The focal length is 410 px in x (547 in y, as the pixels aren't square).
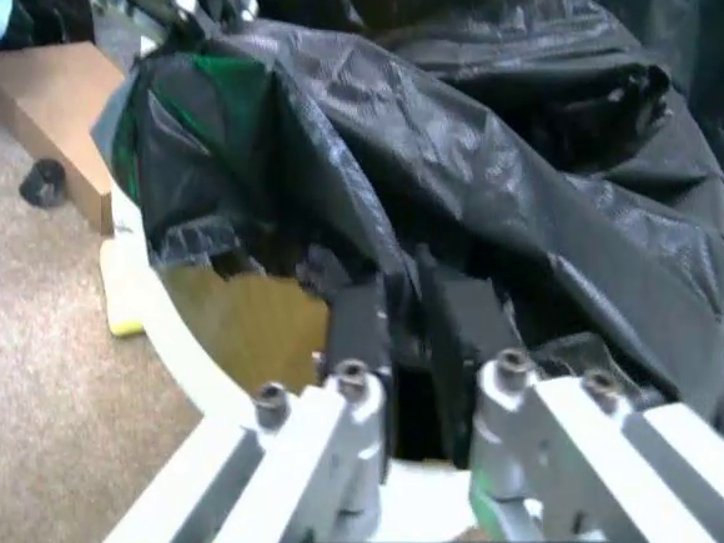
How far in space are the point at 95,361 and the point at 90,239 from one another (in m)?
0.161

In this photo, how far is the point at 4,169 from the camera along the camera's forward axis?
56.9 cm

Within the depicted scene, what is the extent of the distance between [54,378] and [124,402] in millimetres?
75

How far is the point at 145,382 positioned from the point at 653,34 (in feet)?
1.911

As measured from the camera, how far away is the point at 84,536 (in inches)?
14.88

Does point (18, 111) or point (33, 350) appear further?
point (18, 111)

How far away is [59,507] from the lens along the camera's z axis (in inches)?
15.06

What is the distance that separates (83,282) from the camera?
1.722 ft

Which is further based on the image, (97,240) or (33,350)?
(97,240)

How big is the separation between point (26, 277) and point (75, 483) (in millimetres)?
224

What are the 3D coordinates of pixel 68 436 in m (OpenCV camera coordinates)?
(-0.311, 0.131, 0.419)

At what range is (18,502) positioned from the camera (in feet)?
1.217

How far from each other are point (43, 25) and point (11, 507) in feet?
2.137

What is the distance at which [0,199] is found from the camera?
1.770ft

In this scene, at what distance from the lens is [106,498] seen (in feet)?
1.320

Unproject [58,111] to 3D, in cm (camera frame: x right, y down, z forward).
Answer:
(-45.9, -18.1, 59.9)

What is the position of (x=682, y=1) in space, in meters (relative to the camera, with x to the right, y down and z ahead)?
(0.256, -0.161, 0.323)

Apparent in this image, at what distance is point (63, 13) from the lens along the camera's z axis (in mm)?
750

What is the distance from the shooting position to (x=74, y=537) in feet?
1.227

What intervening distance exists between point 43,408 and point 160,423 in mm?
116
